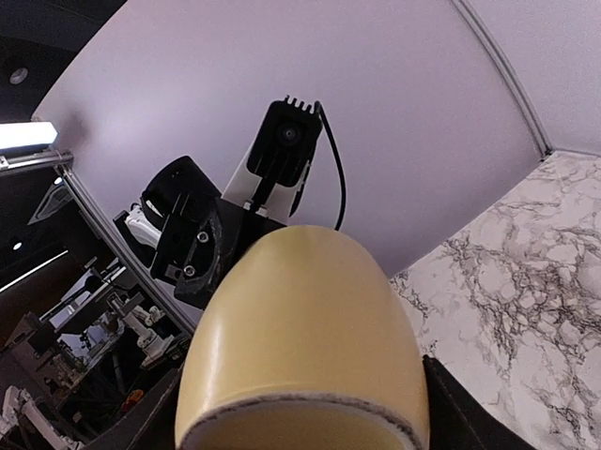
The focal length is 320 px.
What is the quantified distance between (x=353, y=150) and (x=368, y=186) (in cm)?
8.4

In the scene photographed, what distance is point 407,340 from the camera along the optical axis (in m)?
0.080

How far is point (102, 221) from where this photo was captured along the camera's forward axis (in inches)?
29.73

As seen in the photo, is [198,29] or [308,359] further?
[198,29]

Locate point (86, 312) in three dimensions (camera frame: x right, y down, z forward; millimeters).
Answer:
(-655, 286, 862)

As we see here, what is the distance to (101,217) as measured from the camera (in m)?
0.755

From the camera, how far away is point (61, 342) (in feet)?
8.819

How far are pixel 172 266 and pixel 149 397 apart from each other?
5.46 inches

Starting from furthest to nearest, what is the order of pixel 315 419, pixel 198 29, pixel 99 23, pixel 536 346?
pixel 99 23
pixel 198 29
pixel 536 346
pixel 315 419

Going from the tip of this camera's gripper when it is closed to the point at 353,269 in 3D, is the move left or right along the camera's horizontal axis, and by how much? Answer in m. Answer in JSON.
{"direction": "right", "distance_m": 0.018}

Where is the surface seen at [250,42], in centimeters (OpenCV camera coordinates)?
(-9.2, -39.3, 62.7)

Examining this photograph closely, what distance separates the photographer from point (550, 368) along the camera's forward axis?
0.247m

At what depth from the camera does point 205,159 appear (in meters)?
0.702

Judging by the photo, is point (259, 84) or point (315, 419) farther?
point (259, 84)

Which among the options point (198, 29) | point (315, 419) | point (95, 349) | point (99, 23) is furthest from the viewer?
point (95, 349)

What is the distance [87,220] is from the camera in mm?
761

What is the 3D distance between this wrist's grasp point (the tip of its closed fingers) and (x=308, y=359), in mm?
38

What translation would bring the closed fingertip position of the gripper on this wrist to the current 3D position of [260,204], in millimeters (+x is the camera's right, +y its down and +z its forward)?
(-23, -64, 123)

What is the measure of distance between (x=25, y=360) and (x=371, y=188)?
140.10 inches

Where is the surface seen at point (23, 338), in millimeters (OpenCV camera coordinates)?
(-2742, 1181, 2345)

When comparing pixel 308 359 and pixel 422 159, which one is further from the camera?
pixel 422 159

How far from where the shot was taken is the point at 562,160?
0.511m

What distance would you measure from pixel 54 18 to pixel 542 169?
2892 millimetres

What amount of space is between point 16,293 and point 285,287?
4893 millimetres

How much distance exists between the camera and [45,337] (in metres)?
2.543

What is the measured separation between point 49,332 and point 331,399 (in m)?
3.853

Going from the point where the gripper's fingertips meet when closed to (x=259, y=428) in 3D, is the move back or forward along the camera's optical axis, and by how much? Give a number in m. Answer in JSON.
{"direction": "back", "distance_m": 0.036}
